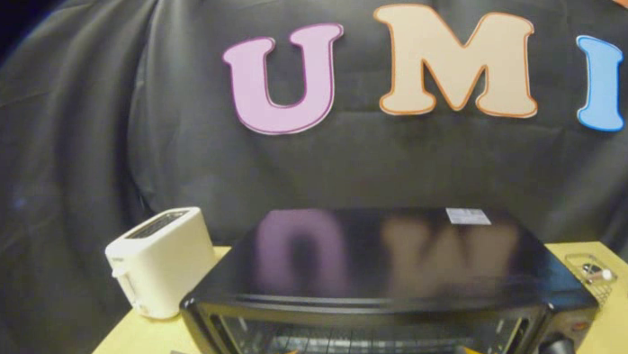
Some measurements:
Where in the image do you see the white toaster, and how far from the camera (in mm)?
[159, 259], 424 mm

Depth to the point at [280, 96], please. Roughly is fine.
around 683 mm

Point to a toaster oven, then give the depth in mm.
[389, 295], 172 mm

